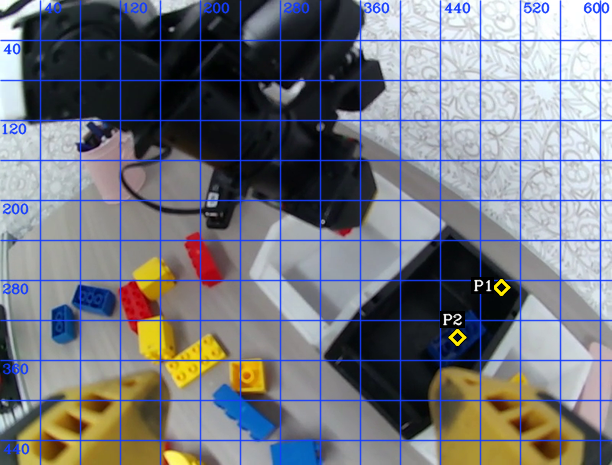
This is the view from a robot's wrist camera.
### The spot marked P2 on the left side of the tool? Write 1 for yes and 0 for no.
0

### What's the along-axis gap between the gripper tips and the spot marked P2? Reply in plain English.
Looks like 156 millimetres.

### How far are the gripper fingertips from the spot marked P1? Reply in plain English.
Distance is 273 millimetres.

